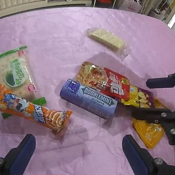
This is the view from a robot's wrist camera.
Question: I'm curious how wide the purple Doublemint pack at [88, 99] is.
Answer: 30 mm

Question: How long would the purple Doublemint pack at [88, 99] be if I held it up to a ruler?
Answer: 77 mm

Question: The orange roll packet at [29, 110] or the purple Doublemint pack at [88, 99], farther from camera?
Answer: the purple Doublemint pack

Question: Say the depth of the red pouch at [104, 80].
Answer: 184 mm

